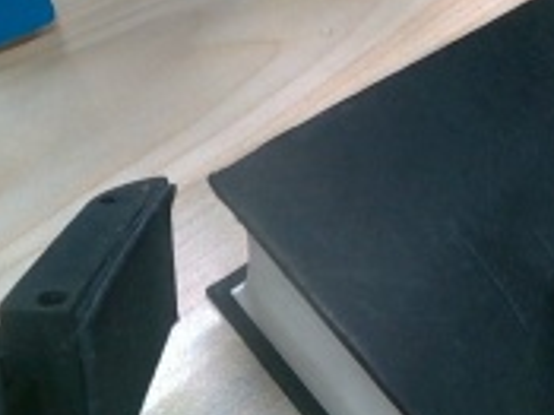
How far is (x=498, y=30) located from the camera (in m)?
0.141

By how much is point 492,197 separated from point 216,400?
64 millimetres

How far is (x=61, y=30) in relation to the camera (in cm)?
18.1

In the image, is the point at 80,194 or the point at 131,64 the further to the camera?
the point at 131,64

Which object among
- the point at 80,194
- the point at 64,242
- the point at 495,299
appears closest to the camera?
the point at 64,242

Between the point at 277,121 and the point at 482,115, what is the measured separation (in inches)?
2.28

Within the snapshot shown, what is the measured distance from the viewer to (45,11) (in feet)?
0.555

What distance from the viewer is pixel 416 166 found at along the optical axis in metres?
0.121

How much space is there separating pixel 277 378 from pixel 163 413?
2.2 centimetres

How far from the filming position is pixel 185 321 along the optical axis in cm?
14.1

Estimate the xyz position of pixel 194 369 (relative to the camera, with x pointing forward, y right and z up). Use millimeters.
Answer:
(136, -16, -31)

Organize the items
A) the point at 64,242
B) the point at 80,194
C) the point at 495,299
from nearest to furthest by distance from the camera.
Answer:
the point at 64,242 < the point at 495,299 < the point at 80,194

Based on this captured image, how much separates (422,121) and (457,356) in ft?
0.148

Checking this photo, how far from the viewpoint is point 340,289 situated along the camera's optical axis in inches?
4.21

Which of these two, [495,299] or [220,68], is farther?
[220,68]

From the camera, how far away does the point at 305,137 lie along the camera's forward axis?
122 millimetres

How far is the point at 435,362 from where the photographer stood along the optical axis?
101mm

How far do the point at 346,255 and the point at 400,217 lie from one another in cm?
1.2

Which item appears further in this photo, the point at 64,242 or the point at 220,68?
the point at 220,68

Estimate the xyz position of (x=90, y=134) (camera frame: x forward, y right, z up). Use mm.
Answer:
(164, -44, 17)

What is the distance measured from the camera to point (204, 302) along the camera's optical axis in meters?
0.144

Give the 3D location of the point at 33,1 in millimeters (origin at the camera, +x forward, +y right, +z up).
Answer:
(166, -58, 49)
